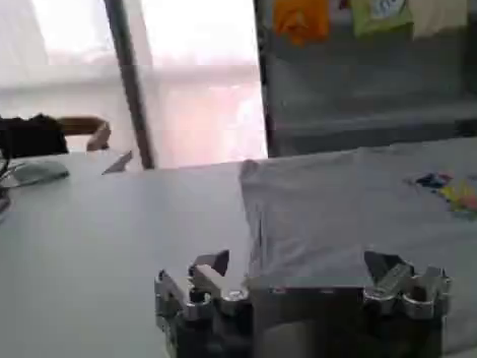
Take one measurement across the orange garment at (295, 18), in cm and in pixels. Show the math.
True size: about 17.6 cm
Edges: (273, 18), (328, 18)
Size in the image = 328 - 273 = 55 px
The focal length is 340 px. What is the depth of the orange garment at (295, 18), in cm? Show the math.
Depth = focal length * true size / size in the image = 340 * 17.6 / 55 = 108.8 cm
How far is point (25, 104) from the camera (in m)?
1.776
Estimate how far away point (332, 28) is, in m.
1.110
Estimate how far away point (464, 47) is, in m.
1.487
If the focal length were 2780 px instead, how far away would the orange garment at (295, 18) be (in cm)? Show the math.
Depth = focal length * true size / size in the image = 2780 * 17.6 / 55 = 889.6 cm
